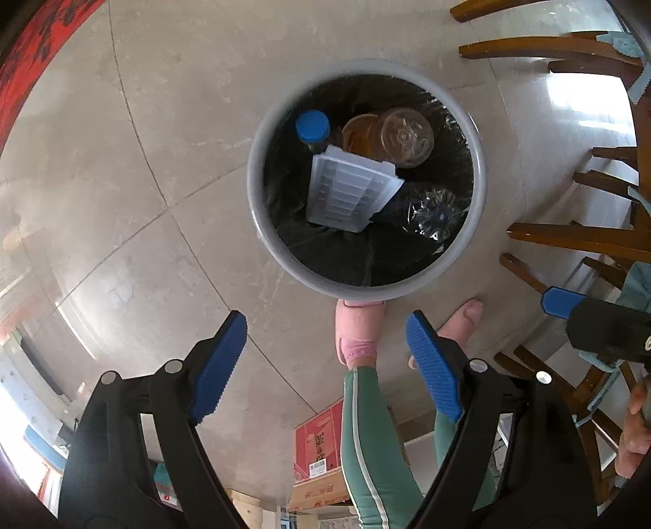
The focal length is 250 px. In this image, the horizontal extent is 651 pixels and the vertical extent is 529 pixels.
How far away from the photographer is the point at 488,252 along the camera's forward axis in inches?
19.67

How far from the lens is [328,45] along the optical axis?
31.7 centimetres

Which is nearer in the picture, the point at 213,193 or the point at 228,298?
the point at 213,193

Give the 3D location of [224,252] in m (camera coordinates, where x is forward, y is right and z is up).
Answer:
(0.437, -0.188, 0.006)

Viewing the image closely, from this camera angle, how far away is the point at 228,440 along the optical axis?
66.0cm

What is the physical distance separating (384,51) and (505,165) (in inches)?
13.73

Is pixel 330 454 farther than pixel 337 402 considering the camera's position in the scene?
No

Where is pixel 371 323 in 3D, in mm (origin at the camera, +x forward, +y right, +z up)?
(461, 85, -128)

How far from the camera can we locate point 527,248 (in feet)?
1.685

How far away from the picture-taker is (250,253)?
0.442 metres

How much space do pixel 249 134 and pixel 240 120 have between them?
0.105 feet

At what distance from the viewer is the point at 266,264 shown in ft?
1.488

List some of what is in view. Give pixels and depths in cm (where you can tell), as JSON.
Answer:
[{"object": "clear plastic cup", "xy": [407, 136]}, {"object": "blue cap", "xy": [312, 126]}, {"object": "grey round trash bin", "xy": [482, 171]}, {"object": "red cardboard box", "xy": [320, 444], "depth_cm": 49.8}, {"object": "white plastic tray", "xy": [346, 191]}, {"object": "crumpled clear bottle", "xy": [435, 209]}]

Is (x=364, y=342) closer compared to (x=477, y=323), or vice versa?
(x=364, y=342)

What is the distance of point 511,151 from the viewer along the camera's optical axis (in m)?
0.414

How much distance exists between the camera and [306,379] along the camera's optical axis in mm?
570

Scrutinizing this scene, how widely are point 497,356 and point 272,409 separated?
2.339 feet

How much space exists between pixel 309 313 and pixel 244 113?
397mm
